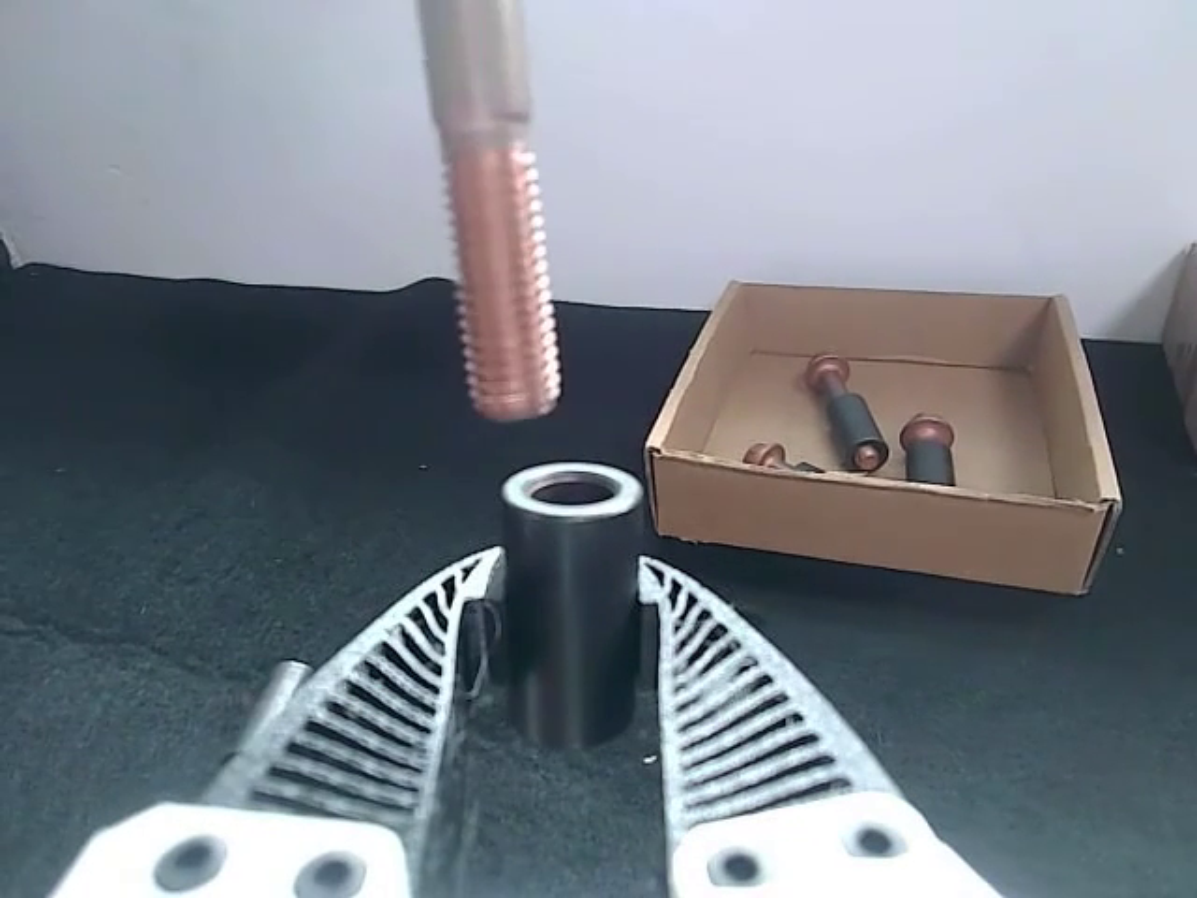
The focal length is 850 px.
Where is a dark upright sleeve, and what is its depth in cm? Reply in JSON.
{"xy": [571, 616], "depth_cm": 11.6}
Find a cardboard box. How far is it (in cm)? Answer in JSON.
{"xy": [861, 513], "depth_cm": 28.7}
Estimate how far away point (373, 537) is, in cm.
35.5
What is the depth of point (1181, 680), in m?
0.25
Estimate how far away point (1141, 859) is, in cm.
21.0
